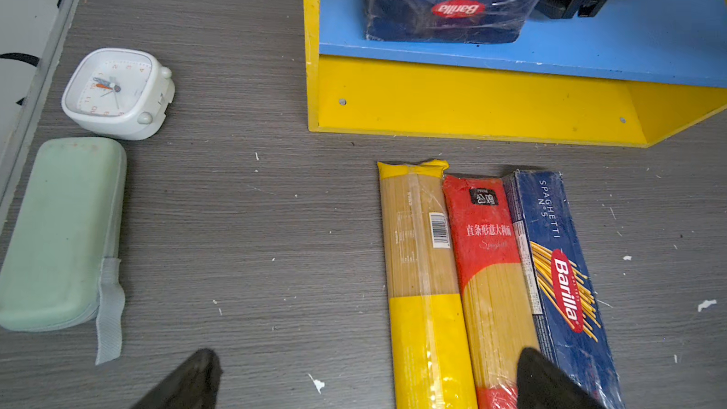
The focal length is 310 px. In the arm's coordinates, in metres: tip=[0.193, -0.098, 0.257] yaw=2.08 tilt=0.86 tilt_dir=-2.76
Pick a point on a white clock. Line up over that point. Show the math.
White clock: pixel (118, 92)
Where the gripper would land: (326, 340)
Offset right in the image ≈ -0.238 m
Offset up in the image ≈ 0.238 m
Image right, in the arm's axes = (cos(yaw), sin(yaw)) = (cos(2.08), sin(2.08)) = (-0.487, 0.873)
Image up, in the arm's axes = (-sin(yaw), cos(yaw)) = (-0.873, -0.487)
Move = offset right · image right + offset up · image up = -0.238 · (-0.487, 0.873) + 0.238 · (-0.873, -0.487) = (-0.092, -0.324) m
Target = tip + move = (0.193, -0.098) + (-0.092, -0.324) = (0.101, -0.422) m
Distance to move = √((-0.092)² + (-0.324)²) = 0.337 m
Lined up to begin with (within 0.02 m)? 0.337 ≥ 0.02, so no
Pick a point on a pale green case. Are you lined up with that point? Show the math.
Pale green case: pixel (59, 234)
Where the gripper would land: (326, 340)
Offset right in the image ≈ -0.247 m
Offset up in the image ≈ 0.087 m
Image right, in the arm's axes = (cos(yaw), sin(yaw)) = (cos(2.08), sin(2.08)) = (-0.487, 0.873)
Image up, in the arm's axes = (-sin(yaw), cos(yaw)) = (-0.873, -0.487)
Move = offset right · image right + offset up · image up = -0.247 · (-0.487, 0.873) + 0.087 · (-0.873, -0.487) = (0.044, -0.258) m
Target = tip + move = (0.193, -0.098) + (0.044, -0.258) = (0.237, -0.356) m
Distance to move = √(0.044² + (-0.258)²) = 0.262 m
Lined up (within 0.02 m)? 0.262 ≥ 0.02, so no
